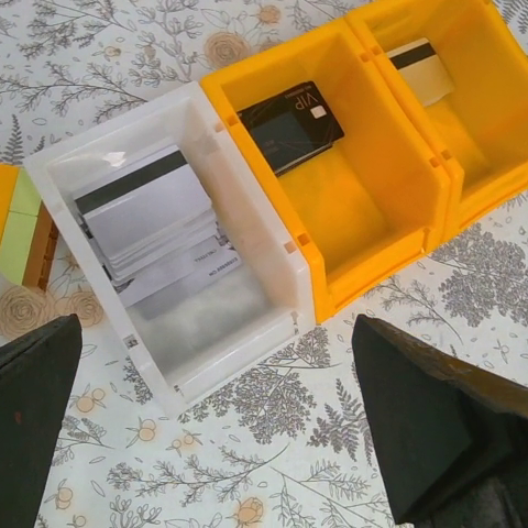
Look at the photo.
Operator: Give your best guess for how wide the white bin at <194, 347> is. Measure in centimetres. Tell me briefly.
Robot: Looks like 11.7 cm.
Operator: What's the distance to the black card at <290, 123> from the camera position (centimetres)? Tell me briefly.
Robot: Maybe 37.0 cm.
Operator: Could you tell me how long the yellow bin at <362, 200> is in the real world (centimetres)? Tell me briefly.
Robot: It comes to about 18.0 cm.
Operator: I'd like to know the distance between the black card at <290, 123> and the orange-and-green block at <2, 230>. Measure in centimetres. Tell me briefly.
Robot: I'd say 22.5 cm.
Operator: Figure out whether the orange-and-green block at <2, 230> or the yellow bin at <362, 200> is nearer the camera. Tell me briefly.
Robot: The orange-and-green block is closer to the camera.
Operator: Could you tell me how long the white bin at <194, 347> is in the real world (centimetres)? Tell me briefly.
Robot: around 18.1 cm
